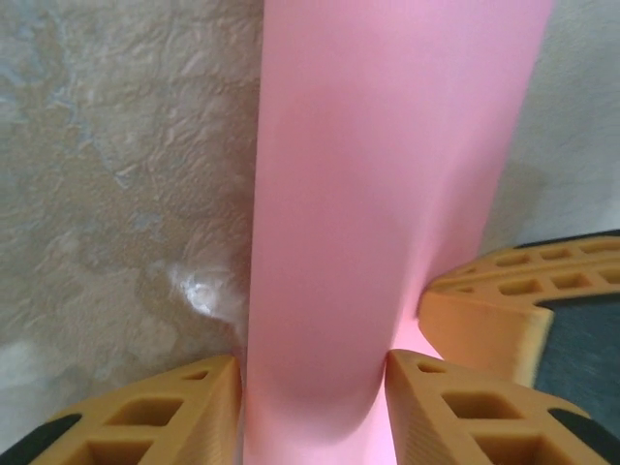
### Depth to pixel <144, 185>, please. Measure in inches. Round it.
I'd say 3 inches.

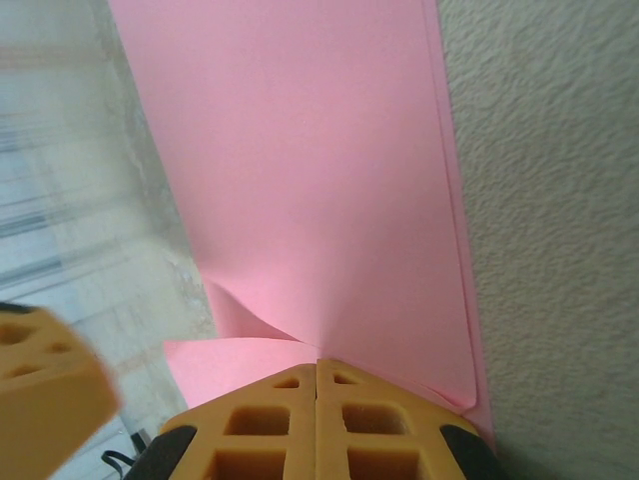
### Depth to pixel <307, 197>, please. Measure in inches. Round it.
I'd say 3 inches.

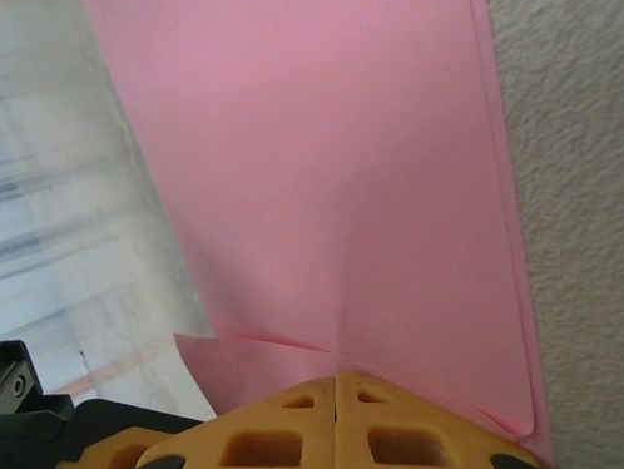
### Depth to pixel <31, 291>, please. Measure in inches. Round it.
I'd say 26 inches.

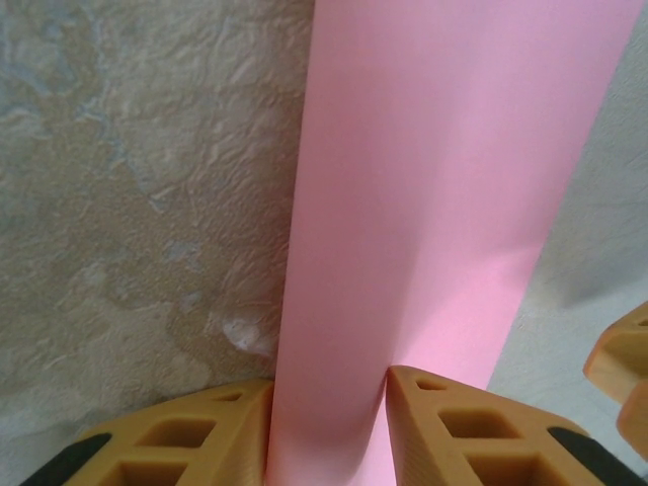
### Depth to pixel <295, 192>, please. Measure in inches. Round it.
I'd say 3 inches.

